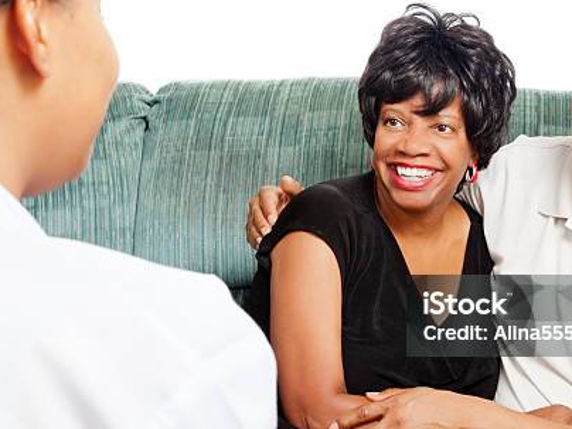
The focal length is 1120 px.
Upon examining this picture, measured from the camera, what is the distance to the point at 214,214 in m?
2.40

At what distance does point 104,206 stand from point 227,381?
1.89m

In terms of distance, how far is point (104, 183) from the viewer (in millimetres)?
2464

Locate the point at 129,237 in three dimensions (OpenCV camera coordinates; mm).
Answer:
(-340, 49, 2460)

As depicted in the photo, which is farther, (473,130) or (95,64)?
(473,130)

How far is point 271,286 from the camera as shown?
5.90 feet

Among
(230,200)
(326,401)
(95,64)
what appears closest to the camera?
(95,64)

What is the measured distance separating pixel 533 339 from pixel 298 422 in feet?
1.38

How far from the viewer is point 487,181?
198 cm

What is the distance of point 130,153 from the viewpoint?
249 cm

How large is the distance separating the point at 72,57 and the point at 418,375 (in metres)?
1.17

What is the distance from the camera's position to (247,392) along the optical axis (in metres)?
0.62

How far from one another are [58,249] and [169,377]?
9cm

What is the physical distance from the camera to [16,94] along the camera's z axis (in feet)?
2.44

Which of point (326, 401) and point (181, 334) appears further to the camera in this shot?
point (326, 401)

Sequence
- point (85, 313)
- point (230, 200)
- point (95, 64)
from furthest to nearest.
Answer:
point (230, 200) > point (95, 64) > point (85, 313)

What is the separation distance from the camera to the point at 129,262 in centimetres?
62

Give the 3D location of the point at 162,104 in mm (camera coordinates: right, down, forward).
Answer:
(-278, -248, 2541)

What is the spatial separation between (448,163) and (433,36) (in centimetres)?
21

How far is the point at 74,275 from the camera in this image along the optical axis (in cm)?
60

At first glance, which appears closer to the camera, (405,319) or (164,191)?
(405,319)

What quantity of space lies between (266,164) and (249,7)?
0.69 metres

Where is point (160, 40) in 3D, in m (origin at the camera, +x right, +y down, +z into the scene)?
(-0.33, -0.46, 3.00)
